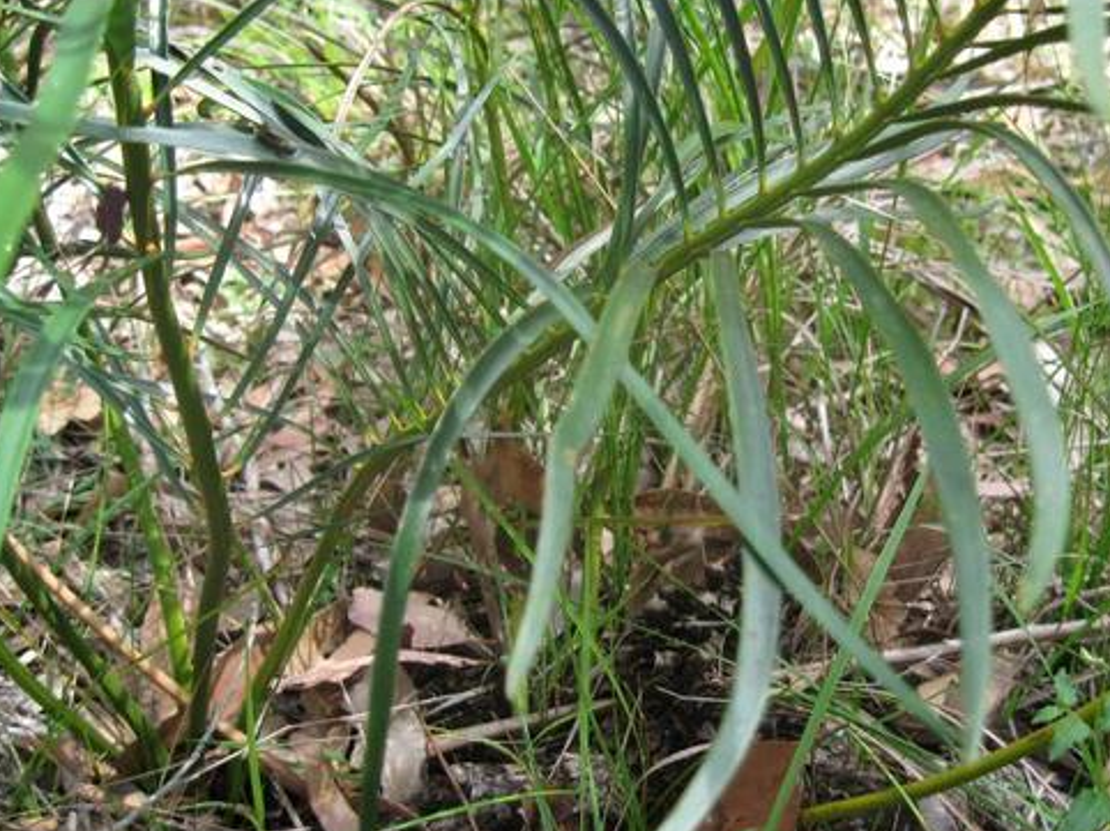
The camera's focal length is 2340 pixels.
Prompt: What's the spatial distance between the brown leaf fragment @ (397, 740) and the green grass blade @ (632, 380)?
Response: I get 0.47 m.

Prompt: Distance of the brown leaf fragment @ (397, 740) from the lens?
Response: It's 1.12 m away.

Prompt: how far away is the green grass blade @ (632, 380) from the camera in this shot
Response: Depth: 0.71 m.

